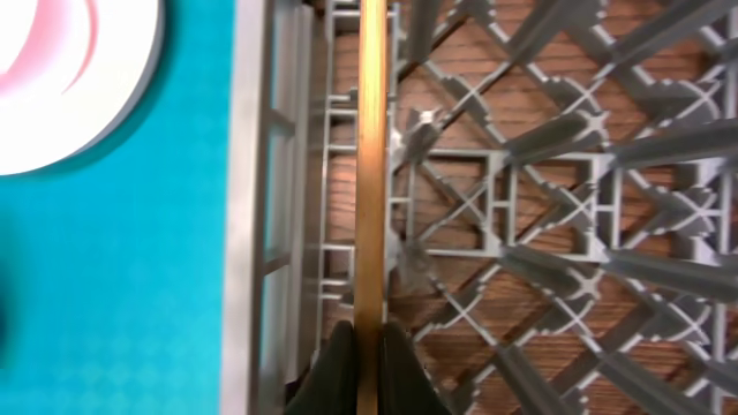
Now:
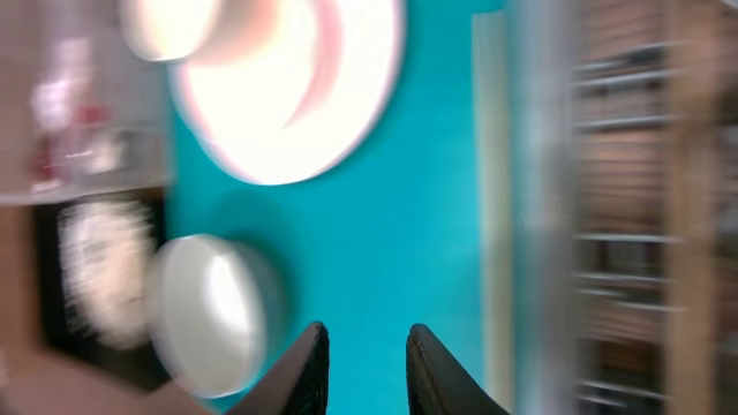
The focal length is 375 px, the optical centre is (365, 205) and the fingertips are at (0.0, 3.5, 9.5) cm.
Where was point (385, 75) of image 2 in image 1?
[144, 67]
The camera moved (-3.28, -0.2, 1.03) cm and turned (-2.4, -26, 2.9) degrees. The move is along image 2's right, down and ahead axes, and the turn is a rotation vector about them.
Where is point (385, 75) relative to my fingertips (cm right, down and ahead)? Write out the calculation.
Same point in image 1: (144, 67)
Lens distortion: small
With the camera's turn undone = (144, 67) rotated by (2.4, 26, -2.9) degrees = (328, 76)
Parallax in x = 328 - 385 = -57 px
Pixels from centre = 328 - 365 = -37 px
Depth = (focal length * move right - pixels from centre * move ahead) / parallax = (375 * (-3.28) - (-37) * 1.03) / (-57) = (-1230 - (-38.11)) / (-57) = -1191.89 / (-57) = 20.9 cm
Right of the camera = (x - centre x) * depth / focal length = (385 - 365) * 20.9 / 375 = 1.1 cm
Down from the camera = (y - centre y) * depth / focal length = (75 - 205) * 20.9 / 375 = -7.2 cm
Offset = (right, down, depth) - fingertips = (1.1, -7.2, 20.9) - (0.0, 3.5, 9.5) = (1.1, -10.7, 11.4) cm
Between the fingers? no
